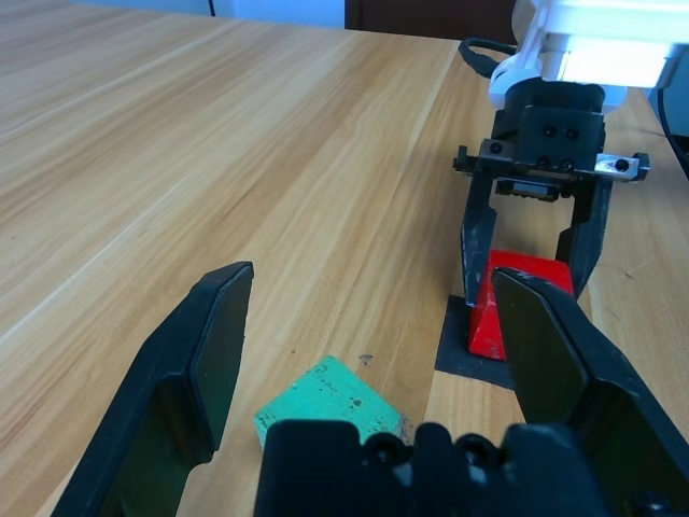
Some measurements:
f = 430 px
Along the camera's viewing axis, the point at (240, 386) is 0.209 m out.
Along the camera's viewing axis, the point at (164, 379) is 0.074 m out.
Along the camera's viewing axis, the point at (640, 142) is 0.406 m out.
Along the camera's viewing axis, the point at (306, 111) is 0.460 m out.
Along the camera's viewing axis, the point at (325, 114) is 0.455 m out.
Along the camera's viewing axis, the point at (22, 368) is 0.216 m out.
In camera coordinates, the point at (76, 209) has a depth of 0.323 m.
